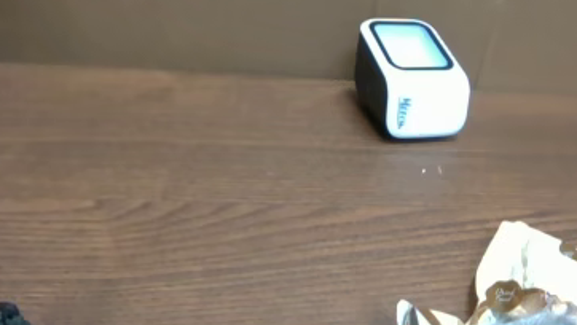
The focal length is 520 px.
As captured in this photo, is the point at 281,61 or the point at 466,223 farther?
the point at 281,61

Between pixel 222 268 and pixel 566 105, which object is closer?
pixel 222 268

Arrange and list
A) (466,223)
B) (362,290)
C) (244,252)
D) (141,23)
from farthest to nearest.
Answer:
(141,23), (466,223), (244,252), (362,290)

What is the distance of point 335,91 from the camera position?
1.954 feet

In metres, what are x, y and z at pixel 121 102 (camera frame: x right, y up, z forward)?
(-0.167, 0.060, 0.526)

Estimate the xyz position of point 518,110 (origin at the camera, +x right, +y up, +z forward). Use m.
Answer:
(0.272, 0.061, 0.598)

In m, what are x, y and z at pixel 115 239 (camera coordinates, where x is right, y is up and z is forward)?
(-0.117, -0.052, 0.356)

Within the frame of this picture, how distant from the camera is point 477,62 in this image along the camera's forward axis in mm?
631

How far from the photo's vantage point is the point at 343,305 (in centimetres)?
32.3

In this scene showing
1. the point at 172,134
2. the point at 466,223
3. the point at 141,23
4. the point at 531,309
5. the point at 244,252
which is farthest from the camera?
the point at 141,23

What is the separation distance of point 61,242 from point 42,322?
6.7 centimetres

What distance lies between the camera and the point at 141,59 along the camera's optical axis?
612 millimetres

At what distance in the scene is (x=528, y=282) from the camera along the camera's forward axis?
313 mm

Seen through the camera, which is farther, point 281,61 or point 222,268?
point 281,61

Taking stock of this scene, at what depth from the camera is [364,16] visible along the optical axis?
0.595 meters

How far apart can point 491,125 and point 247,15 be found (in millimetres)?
299

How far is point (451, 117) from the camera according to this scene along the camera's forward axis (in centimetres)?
50.2

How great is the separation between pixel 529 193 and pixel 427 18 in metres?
0.253

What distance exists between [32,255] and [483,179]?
365 millimetres

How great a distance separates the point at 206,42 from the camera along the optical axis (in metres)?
0.604

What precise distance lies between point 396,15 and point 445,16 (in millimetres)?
60

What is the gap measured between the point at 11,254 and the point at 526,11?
0.581 m

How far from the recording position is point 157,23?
59.1 centimetres
